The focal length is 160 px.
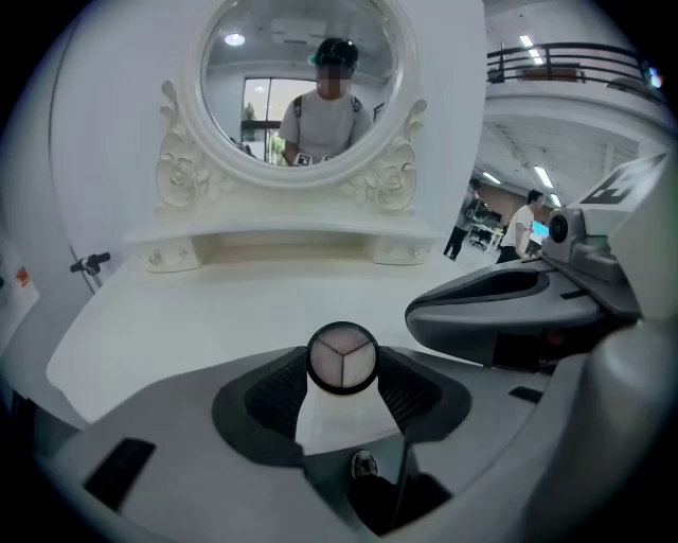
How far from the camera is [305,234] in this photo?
0.393 metres

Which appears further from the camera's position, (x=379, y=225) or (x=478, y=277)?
(x=379, y=225)

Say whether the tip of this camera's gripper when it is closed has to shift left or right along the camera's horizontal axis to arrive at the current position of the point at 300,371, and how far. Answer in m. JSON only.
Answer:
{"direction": "left", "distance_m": 0.031}

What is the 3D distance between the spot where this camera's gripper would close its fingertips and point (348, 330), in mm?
16

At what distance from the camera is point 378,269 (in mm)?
352

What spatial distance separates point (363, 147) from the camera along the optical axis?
30.6 cm

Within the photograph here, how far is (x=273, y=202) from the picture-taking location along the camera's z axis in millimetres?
335

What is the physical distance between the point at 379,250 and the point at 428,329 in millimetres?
287

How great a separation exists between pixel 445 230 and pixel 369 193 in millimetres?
397

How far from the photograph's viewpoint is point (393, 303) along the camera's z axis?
26.6 cm

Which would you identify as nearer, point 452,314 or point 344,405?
point 452,314

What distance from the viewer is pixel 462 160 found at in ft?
1.338

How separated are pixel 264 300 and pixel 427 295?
228 millimetres

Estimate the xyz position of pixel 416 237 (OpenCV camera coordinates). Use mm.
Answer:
(170, -71, 331)

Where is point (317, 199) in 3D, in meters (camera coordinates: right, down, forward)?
(-0.055, -0.164, 0.358)

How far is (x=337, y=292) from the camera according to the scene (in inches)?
10.86

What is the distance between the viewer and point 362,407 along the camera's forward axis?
130 millimetres

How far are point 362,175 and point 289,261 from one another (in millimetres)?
266

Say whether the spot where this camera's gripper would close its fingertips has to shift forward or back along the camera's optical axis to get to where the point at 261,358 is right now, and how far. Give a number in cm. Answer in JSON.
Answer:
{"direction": "back", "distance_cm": 4.2}

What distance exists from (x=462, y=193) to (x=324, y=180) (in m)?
0.540

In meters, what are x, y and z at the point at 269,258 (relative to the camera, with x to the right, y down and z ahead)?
(-0.156, -0.024, 0.335)

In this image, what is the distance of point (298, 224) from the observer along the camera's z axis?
0.279 m

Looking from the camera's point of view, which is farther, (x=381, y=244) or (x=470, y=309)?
(x=381, y=244)

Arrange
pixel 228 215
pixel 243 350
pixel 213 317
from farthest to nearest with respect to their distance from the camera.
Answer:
pixel 228 215, pixel 213 317, pixel 243 350

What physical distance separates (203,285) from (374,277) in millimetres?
331

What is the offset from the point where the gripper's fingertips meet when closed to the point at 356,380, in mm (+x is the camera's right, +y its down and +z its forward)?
(2, 13, -25)

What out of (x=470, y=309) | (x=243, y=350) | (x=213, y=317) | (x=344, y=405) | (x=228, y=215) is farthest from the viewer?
(x=228, y=215)
